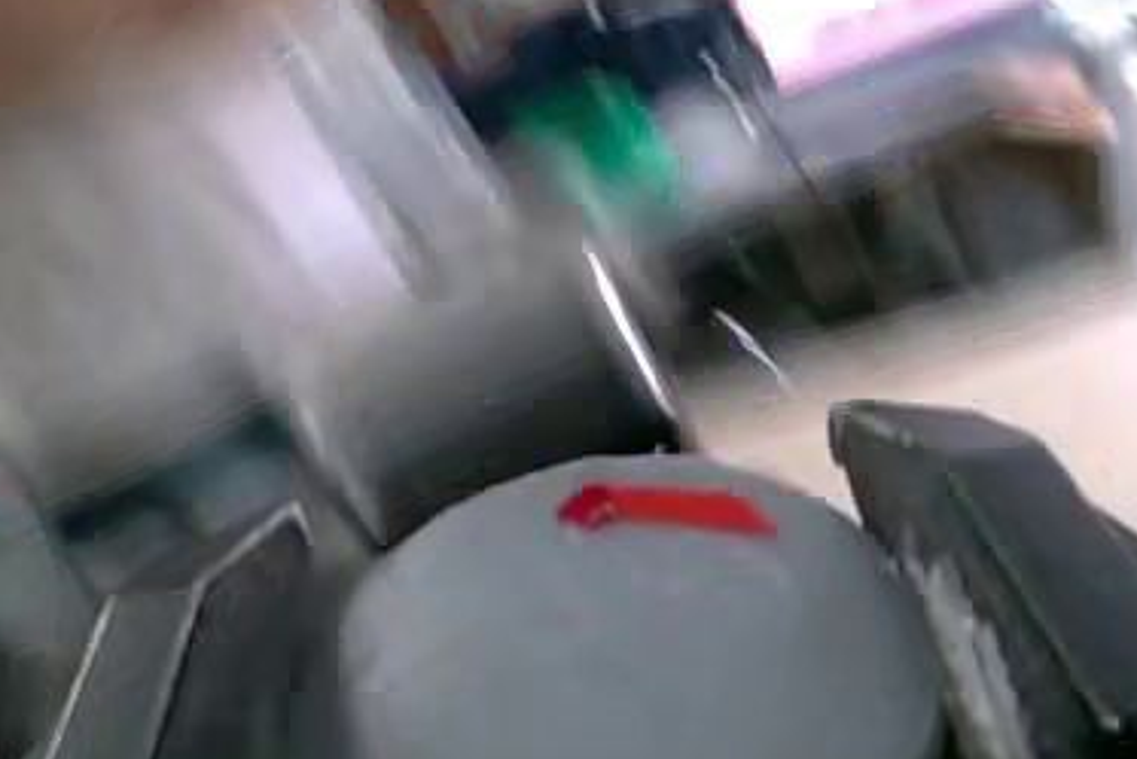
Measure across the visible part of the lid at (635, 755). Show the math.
Physical span ~ 4.2 cm
Edges: (291, 755), (937, 755)
Span in pixels = 937 - 291 = 646 px
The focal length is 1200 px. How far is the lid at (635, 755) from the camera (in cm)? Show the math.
Depth = focal length * physical span / span in pixels = 1200 * 4.2 / 646 = 7.8 cm
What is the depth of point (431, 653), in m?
0.09
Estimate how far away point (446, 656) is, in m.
0.09
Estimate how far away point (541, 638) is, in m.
0.08
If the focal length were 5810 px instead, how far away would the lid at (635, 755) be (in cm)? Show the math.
Depth = focal length * physical span / span in pixels = 5810 * 4.2 / 646 = 37.8 cm
